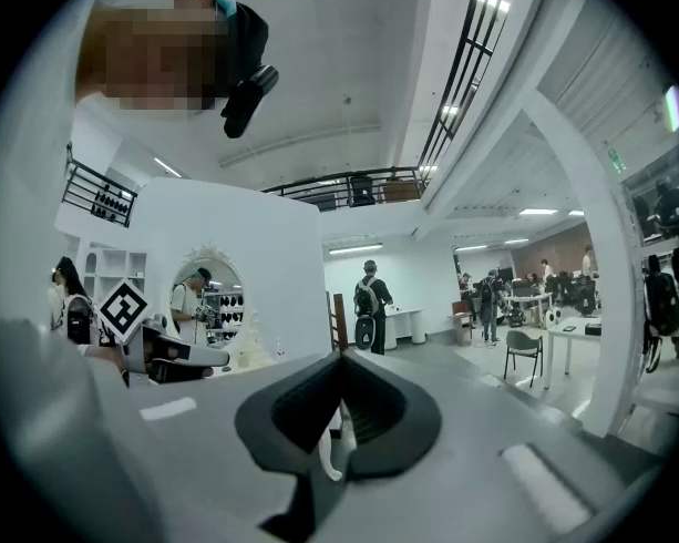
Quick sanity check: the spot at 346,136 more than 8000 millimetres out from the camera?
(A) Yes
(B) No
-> B
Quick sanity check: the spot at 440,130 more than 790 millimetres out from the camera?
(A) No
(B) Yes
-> B
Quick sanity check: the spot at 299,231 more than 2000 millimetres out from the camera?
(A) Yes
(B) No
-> B
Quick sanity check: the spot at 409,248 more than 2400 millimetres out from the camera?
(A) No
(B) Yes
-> B
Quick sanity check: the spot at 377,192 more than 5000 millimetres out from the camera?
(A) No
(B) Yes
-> A
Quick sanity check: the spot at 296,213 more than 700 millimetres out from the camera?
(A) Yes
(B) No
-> A
